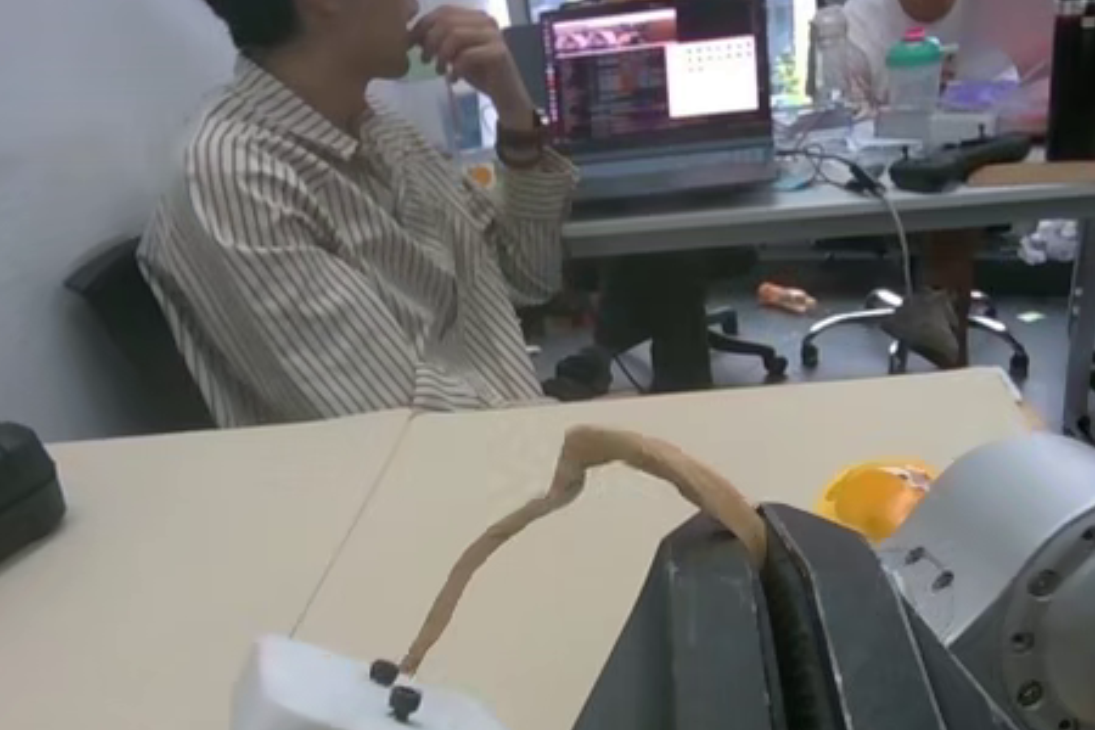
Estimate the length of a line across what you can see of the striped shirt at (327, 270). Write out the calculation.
Actual size ≈ 37.2 cm
Opposite edges: (153, 217), (520, 330)
Size in the image = √((520 - 153)² + (330 - 217)²) = 384 px
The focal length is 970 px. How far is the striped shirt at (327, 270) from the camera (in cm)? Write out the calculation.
Depth = focal length × actual size / size in the image = 970 × 37.2 / 384 = 94.0 cm
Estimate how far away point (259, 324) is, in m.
0.83
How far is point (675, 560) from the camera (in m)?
0.08
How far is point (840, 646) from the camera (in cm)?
7.0
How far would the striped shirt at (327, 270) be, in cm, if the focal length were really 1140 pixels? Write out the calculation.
Depth = focal length × actual size / size in the image = 1140 × 37.2 / 384 = 110.4 cm
